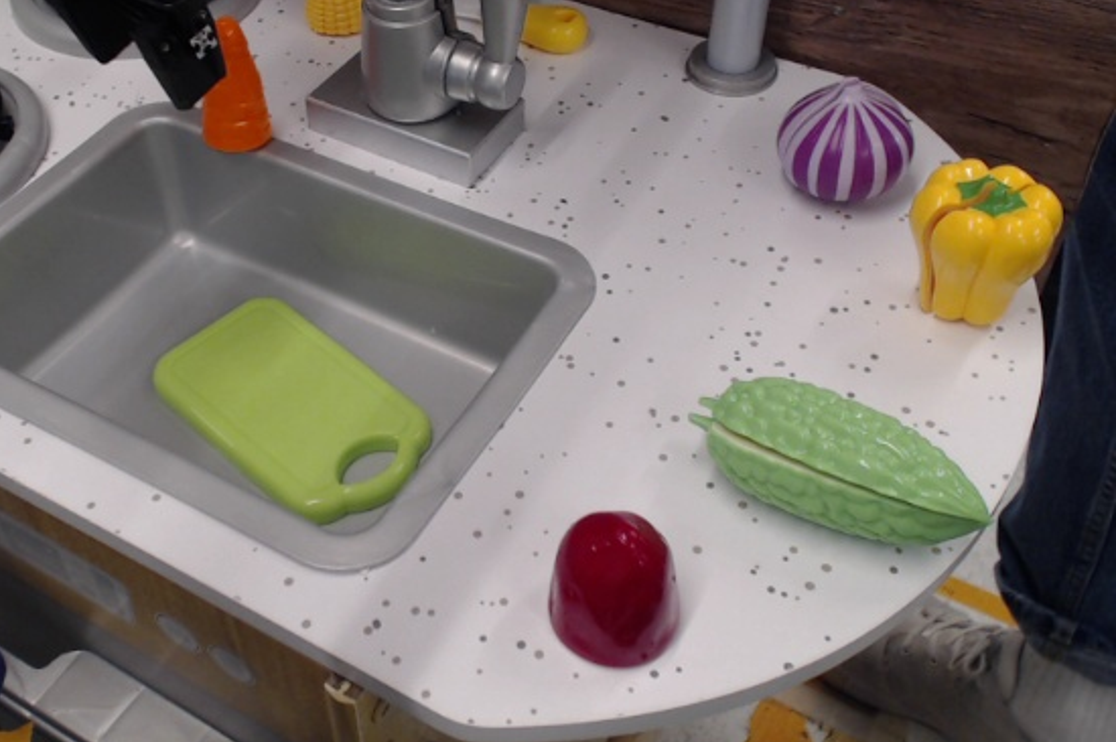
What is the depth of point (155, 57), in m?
0.480
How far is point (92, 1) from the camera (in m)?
0.520
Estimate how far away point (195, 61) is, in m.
0.501
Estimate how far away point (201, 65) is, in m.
0.505
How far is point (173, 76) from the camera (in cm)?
48.5
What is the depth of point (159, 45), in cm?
47.0
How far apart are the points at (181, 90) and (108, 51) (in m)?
0.066
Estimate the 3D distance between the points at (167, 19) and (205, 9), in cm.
1.8
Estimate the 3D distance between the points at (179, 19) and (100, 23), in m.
0.075
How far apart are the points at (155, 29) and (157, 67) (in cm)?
2.3
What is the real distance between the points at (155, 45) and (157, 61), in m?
0.013
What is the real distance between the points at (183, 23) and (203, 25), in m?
0.008
